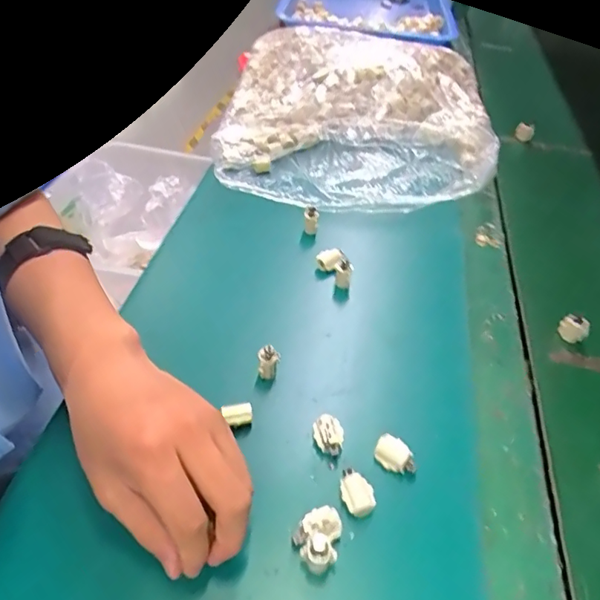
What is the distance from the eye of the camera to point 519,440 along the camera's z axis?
1.220 ft

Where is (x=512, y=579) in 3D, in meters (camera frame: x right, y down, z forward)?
(0.126, 0.165, 0.302)

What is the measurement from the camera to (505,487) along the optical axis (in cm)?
34.6

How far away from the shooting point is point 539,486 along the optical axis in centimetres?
34.9

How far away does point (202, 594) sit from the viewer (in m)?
0.301

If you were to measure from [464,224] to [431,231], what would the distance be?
0.141 feet

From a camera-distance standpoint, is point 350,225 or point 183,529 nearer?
point 183,529

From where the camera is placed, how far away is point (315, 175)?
24.83 inches

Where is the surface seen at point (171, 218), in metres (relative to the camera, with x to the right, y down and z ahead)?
(-0.311, -0.197, 1.243)

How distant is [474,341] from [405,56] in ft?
1.689

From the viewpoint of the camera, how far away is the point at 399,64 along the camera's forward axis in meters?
0.736

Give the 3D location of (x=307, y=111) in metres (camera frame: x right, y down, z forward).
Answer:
(0.011, -0.260, 0.704)

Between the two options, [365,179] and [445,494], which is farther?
[365,179]

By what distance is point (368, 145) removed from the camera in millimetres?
678

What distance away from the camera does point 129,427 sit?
0.273 m

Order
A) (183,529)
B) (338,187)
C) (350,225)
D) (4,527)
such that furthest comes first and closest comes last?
(350,225) > (338,187) > (4,527) > (183,529)

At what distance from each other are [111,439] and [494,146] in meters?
0.515

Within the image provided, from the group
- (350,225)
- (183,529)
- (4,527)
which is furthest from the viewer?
(350,225)

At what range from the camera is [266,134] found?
673 mm

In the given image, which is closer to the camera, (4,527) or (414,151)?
(4,527)

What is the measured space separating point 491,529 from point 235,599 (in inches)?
6.44

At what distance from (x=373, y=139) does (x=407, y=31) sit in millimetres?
459

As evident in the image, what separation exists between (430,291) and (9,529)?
17.03 inches
